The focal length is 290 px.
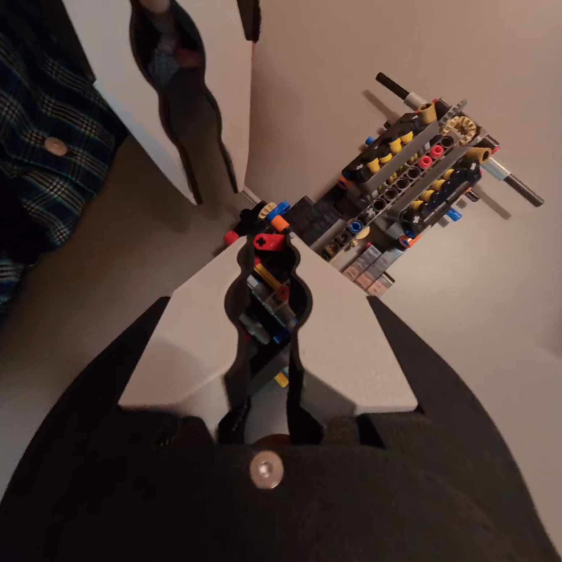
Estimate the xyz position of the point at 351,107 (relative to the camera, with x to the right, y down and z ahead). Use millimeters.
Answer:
(45, -114, 188)

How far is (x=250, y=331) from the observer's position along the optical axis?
16.2 centimetres

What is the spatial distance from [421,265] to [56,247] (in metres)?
0.225

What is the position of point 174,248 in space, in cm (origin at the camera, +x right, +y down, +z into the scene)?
(-6.7, -2.1, 17.9)

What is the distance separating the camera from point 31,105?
0.141m

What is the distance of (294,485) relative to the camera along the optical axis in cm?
4.9

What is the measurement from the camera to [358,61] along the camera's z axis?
0.626 ft

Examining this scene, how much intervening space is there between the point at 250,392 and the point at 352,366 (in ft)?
0.343

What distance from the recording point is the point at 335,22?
19.4 centimetres

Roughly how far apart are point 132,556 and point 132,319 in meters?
0.151

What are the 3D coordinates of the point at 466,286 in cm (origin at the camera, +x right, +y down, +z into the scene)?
(10.7, 0.3, 17.6)

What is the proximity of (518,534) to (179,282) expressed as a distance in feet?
0.547

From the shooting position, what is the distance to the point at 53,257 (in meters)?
0.178

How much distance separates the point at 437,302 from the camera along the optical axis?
0.574 ft

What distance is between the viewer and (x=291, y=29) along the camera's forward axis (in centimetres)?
19.4

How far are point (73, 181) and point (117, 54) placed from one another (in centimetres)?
8.6

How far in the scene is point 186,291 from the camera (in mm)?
95
